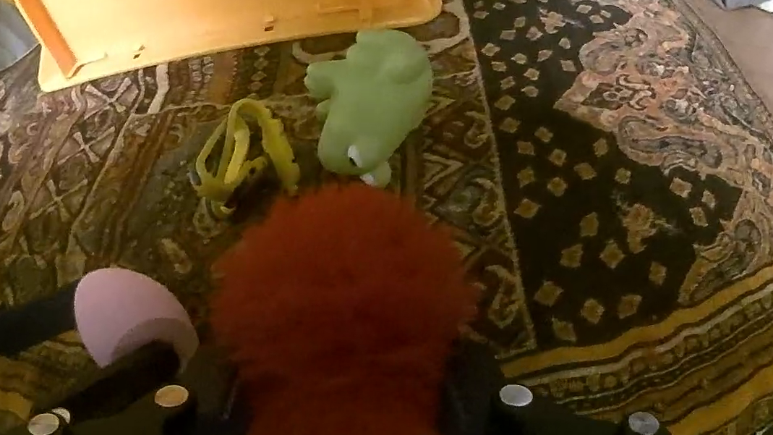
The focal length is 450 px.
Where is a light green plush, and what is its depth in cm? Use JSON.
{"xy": [373, 95], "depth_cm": 16.4}
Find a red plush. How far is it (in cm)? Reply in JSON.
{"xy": [341, 305], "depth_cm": 9.8}
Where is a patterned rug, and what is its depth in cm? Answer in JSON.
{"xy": [651, 246], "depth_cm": 14.5}
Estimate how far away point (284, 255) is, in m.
0.11
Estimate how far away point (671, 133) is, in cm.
17.4
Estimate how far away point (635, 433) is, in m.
0.06
